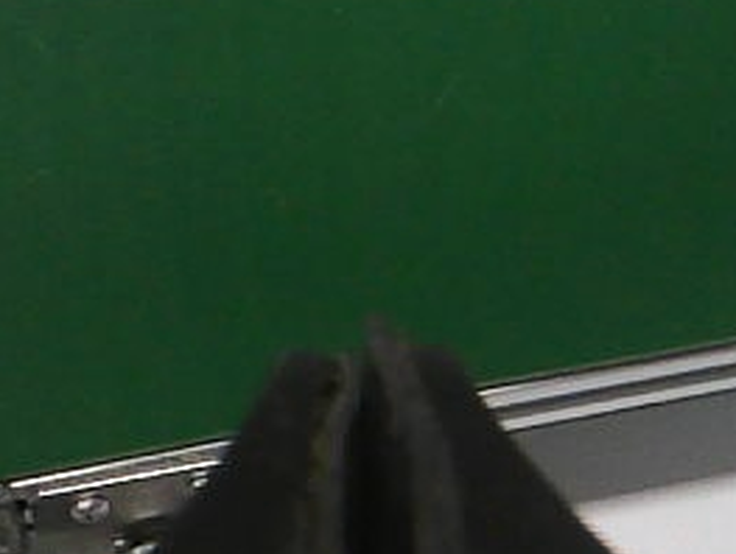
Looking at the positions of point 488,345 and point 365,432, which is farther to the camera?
point 488,345

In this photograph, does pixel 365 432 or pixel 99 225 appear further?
pixel 99 225

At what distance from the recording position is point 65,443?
298mm

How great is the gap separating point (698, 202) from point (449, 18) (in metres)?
0.084

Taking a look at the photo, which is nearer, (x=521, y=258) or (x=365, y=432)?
(x=365, y=432)

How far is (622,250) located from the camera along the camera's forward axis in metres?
0.326

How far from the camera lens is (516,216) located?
0.332 meters

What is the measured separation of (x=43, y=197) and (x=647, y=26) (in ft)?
0.540

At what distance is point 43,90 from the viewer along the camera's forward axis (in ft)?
1.153

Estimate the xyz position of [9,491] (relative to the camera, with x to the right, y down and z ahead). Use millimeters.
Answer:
(-74, 44, 292)

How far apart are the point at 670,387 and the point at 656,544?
5.9 centimetres

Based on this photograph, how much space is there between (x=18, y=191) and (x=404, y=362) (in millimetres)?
242

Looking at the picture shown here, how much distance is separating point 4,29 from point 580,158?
0.514 ft

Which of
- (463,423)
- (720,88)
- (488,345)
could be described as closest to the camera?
(463,423)

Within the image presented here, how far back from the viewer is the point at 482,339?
31.3 centimetres

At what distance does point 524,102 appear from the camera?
0.351 meters

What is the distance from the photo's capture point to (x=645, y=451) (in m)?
0.347

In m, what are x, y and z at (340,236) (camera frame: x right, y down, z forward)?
(-0.007, -0.010, 0.328)

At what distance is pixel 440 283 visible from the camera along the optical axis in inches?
12.62

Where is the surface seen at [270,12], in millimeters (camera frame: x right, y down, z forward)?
(-27, -72, 367)

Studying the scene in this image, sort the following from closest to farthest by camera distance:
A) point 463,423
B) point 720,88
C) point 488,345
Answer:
point 463,423, point 488,345, point 720,88

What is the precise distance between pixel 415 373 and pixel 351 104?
248 mm

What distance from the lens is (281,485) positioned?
0.092 meters
